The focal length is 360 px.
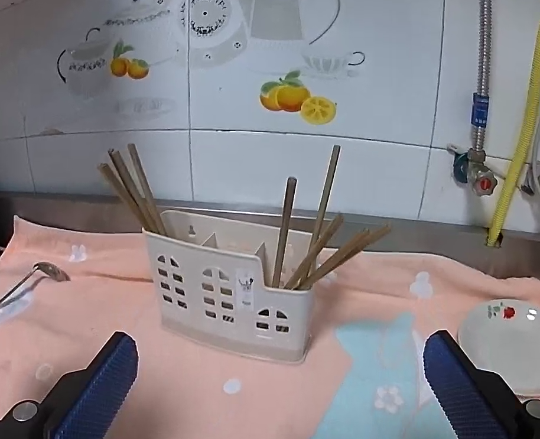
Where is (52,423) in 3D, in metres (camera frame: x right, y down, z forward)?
(-0.050, 0.046, 0.063)

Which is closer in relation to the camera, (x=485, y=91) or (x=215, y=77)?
(x=485, y=91)

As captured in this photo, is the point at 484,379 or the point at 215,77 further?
the point at 215,77

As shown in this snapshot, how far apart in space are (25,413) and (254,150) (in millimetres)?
454

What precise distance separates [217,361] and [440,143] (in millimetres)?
401

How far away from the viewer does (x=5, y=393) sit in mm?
310

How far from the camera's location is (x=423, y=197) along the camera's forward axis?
18.93 inches

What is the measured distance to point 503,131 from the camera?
0.417 meters

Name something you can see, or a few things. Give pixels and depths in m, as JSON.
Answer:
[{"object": "white plastic utensil holder", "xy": [230, 292], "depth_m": 0.377}, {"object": "metal spoon", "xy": [6, 298], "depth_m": 0.444}, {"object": "peach towel", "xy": [218, 423], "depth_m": 0.322}]

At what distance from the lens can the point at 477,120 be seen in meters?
0.390

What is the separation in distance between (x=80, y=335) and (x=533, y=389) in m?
0.578

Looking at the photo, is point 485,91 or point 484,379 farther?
point 485,91

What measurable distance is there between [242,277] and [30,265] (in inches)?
17.30

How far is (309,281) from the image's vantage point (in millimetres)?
343

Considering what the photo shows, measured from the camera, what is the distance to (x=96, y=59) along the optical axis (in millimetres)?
466

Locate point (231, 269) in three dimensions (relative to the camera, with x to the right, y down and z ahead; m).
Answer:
(-0.039, 0.050, 0.363)

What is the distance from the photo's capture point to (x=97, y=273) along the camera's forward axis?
0.537 m

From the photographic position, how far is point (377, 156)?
1.539 feet
